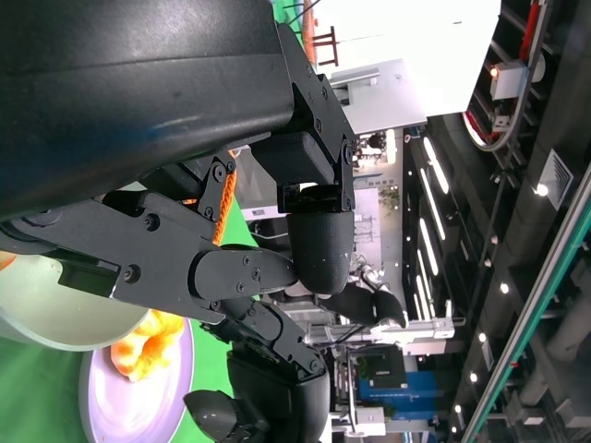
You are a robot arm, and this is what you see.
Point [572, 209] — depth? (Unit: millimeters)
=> Approx. 3275 mm
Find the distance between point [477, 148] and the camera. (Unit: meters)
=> Approx. 5.779 m
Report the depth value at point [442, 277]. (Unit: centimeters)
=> Approx. 631.8 cm
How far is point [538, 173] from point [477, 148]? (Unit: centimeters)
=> Approx. 190.2 cm
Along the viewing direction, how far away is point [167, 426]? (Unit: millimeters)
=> Approx. 446 mm
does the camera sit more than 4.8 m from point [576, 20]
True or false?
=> False
